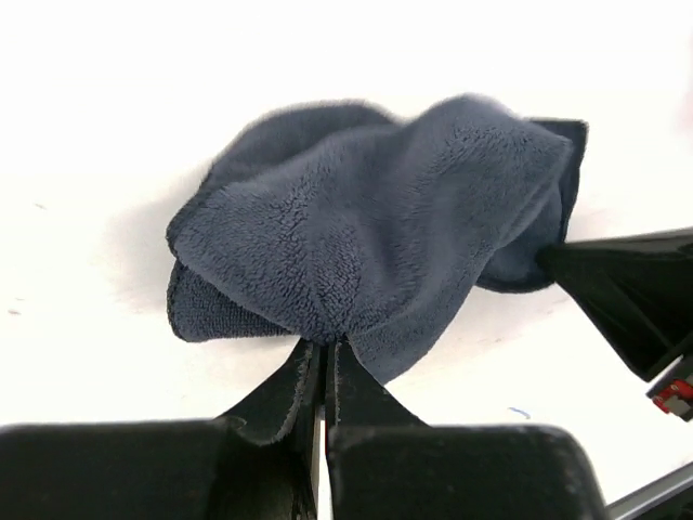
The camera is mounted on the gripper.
1. So how far away from us is pixel [303, 255] in this picture in centimeters?
The distance from the camera to pixel [303, 255] comes out to 14.0 centimetres.
2. Measure how much further back pixel [596, 231] is relative to pixel [68, 154]. [centimeters]
Pixel [596, 231] sits deeper in the scene than pixel [68, 154], by 12.1 centimetres.
3. I'd like the distance from the camera to pixel [545, 166]. [centimeters]
Pixel [545, 166] is at a depth of 16.8 centimetres.
4. What depth would a depth sensor at the camera report for pixel [160, 144] in centimeters?
Relative to the camera, pixel [160, 144] sits at a depth of 20.0 centimetres.
5. Measure the straight-line distance from pixel [545, 166] to pixel [160, 144]. [centimeters]
The real-world distance between pixel [545, 166] and pixel [160, 144] is approximately 17.2 centimetres.
6. Is pixel [613, 29] or pixel [213, 284] the nearer one?
Of pixel [613, 29] and pixel [213, 284], nearest the camera position is pixel [213, 284].
